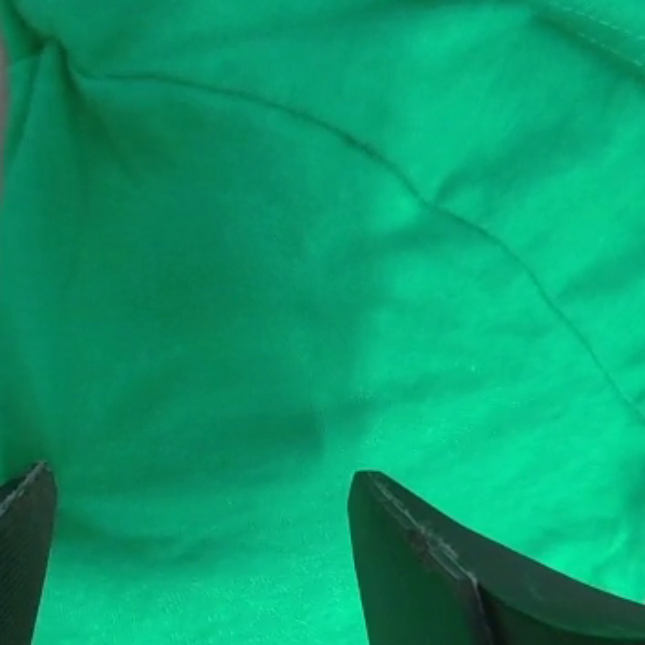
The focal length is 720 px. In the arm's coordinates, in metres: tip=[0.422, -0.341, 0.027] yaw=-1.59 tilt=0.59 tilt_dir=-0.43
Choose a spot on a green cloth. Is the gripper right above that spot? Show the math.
Green cloth: at (444, 222)
Going straight down, the gripper lands at: (195, 469)
Gap right in the image ≈ 0.055 m
Gap up in the image ≈ 0.051 m
Image right, in the arm's axes = (cos(yaw), sin(yaw)) = (cos(-1.59), sin(-1.59)) = (-0.019, -1.000)
Image up, in the arm's axes = (-sin(yaw), cos(yaw)) = (1.000, -0.019)
Move = gap right · image right + gap up · image up = 0.055 · (-0.019, -1.000) + 0.051 · (1.000, -0.019) = (0.050, -0.056) m
New position = tip + move = (0.422, -0.341) + (0.050, -0.056) = (0.472, -0.397) m
Distance to move = √(0.050² + (-0.056)²) = 0.075 m
Lined up (within 0.02 m)? 0.075 ≥ 0.02, so no
